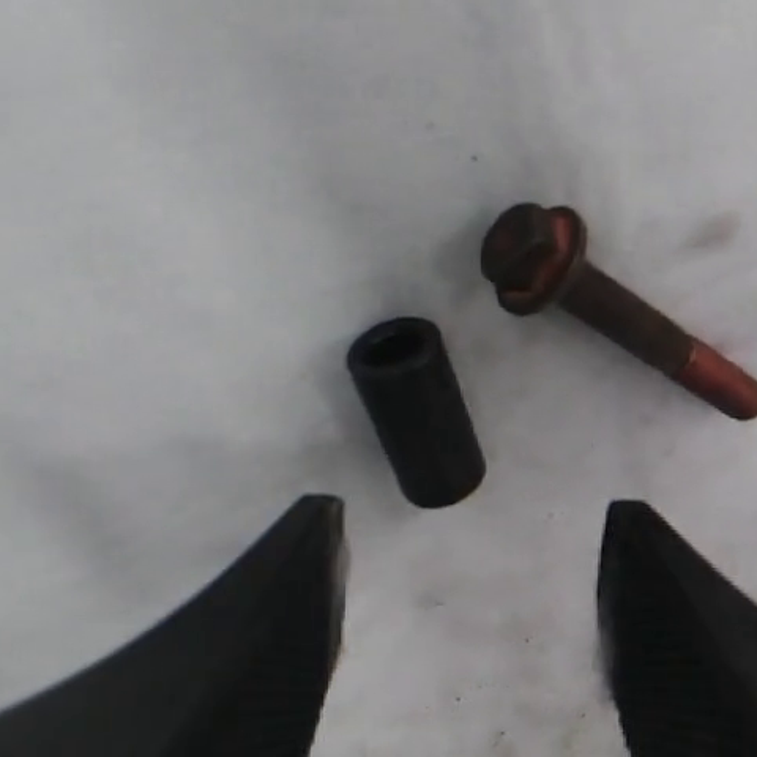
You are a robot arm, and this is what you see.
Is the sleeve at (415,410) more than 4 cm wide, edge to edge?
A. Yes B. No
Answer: B. No
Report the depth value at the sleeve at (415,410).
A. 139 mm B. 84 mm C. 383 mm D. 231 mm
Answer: A. 139 mm
